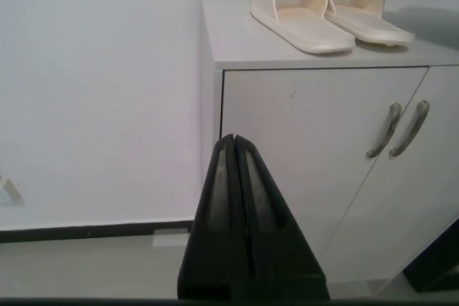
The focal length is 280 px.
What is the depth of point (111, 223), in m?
0.987
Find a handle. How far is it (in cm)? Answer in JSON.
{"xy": [422, 107], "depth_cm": 38.2}
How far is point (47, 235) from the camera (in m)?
0.978
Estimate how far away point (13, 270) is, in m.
0.927
